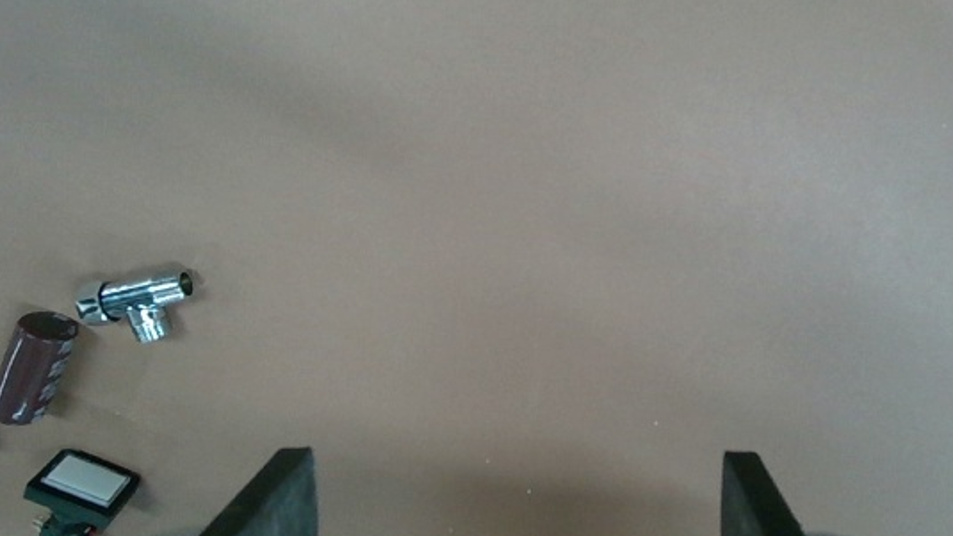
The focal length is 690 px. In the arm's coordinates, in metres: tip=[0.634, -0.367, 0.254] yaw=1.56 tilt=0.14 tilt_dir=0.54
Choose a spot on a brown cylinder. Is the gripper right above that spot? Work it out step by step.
Brown cylinder: pixel (43, 337)
Going straight down, the gripper lands at: (511, 241)
Gap right in the image: about -0.268 m
Gap up in the image: about -0.042 m
Image right, in the arm's axes = (cos(yaw), sin(yaw)) = (cos(1.56), sin(1.56)) = (0.011, 1.000)
Image up, in the arm's axes = (-sin(yaw), cos(yaw)) = (-1.000, 0.011)
Move = gap right * image right + gap up * image up = -0.268 * (0.011, 1.000) + (-0.042) * (-1.000, 0.011) = (0.039, -0.268) m
Target = tip + move = (0.634, -0.367) + (0.039, -0.268) = (0.673, -0.635) m
Length of the move = sqrt(0.039^2 + (-0.268)^2) = 0.271 m
Lined up (within 0.02 m)? 0.271 >= 0.02, so no
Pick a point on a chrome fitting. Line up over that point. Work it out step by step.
Chrome fitting: pixel (105, 301)
Going straight down, the gripper lands at: (511, 241)
Gap right in the image: about -0.232 m
Gap up in the image: about -0.024 m
Image right, in the arm's axes = (cos(yaw), sin(yaw)) = (cos(1.56), sin(1.56)) = (0.011, 1.000)
Image up, in the arm's axes = (-sin(yaw), cos(yaw)) = (-1.000, 0.011)
Move = gap right * image right + gap up * image up = -0.232 * (0.011, 1.000) + (-0.024) * (-1.000, 0.011) = (0.021, -0.232) m
Target = tip + move = (0.634, -0.367) + (0.021, -0.232) = (0.655, -0.599) m
Length of the move = sqrt(0.021^2 + (-0.232)^2) = 0.233 m
Lined up already (within 0.02 m)? 0.233 >= 0.02, so no
